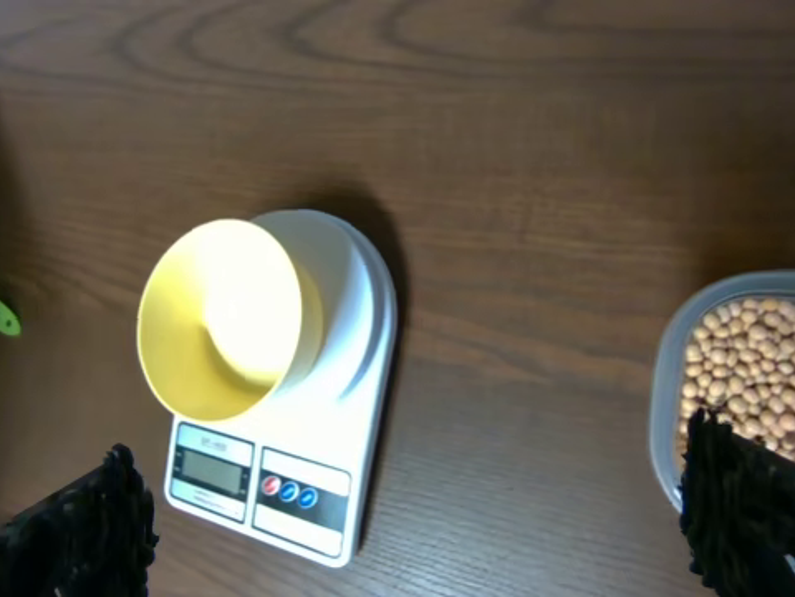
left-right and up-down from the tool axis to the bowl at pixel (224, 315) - 11.6 cm left; 8.7 cm down
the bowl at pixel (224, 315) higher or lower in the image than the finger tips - higher
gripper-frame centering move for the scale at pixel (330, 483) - 4.4 cm left; 17.3 cm down
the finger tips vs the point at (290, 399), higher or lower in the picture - lower
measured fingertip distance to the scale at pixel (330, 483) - 25.5 cm
